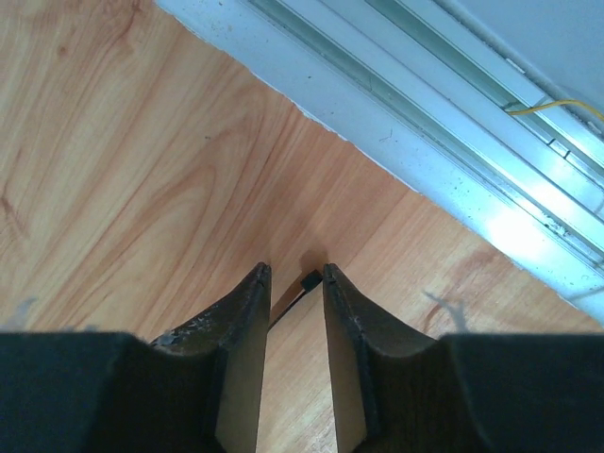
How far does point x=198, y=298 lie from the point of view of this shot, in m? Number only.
0.157

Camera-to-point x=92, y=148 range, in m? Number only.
0.145

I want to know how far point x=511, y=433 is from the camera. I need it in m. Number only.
0.029

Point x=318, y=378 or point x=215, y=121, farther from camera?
point x=318, y=378

